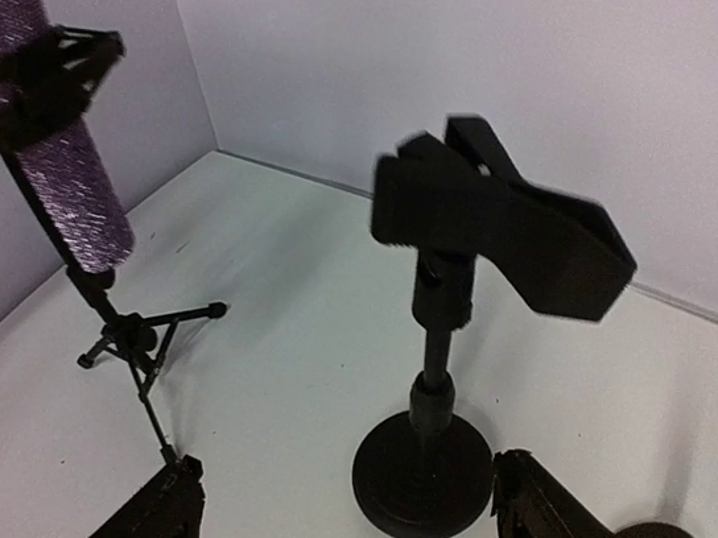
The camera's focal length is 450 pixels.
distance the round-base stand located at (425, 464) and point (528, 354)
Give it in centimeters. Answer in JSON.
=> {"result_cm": 15.8}
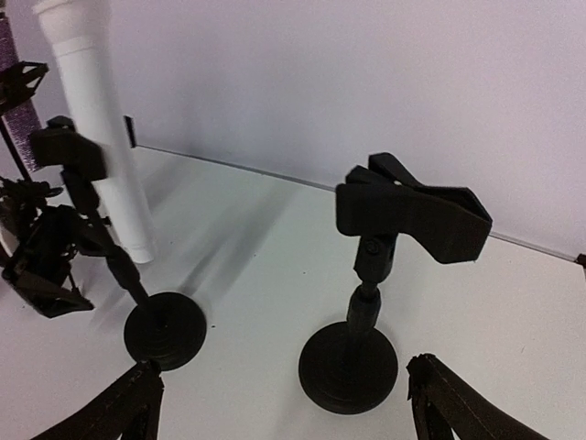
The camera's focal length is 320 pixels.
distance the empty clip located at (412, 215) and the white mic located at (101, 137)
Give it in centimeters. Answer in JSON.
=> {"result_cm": 18.3}
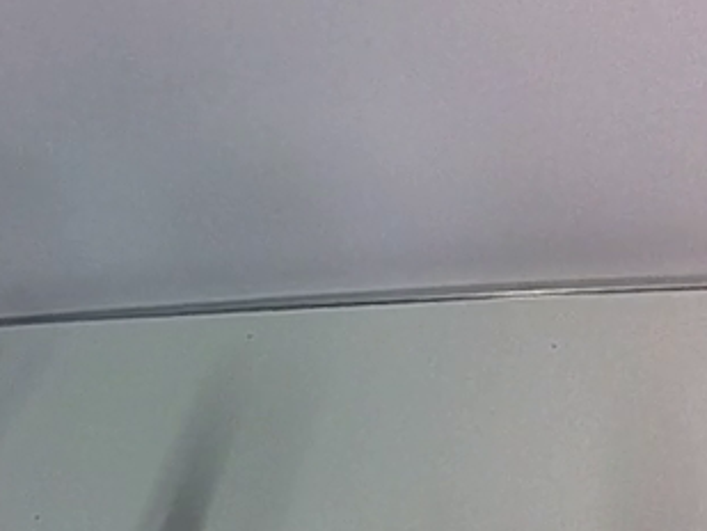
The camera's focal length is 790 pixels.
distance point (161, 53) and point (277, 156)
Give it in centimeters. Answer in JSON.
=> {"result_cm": 9.9}
